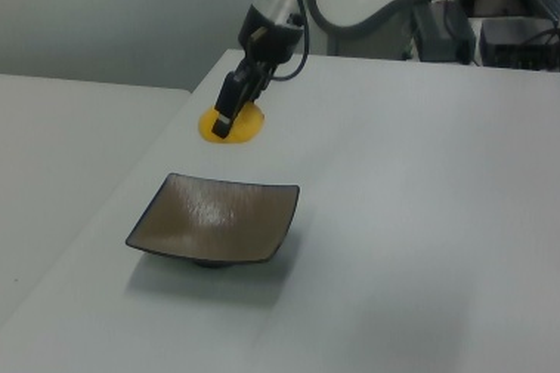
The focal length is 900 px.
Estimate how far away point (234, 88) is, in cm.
114.0
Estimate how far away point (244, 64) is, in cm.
114.9
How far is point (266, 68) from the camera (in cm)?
118.7
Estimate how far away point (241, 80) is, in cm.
113.2
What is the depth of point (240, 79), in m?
1.134
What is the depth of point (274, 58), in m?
1.135
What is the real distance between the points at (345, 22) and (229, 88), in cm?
21.2
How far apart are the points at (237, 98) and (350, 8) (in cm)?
22.7
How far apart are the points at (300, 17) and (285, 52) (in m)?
0.056
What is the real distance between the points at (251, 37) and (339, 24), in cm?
17.9
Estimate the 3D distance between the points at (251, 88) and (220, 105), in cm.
4.7
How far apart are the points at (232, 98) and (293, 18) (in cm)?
12.4
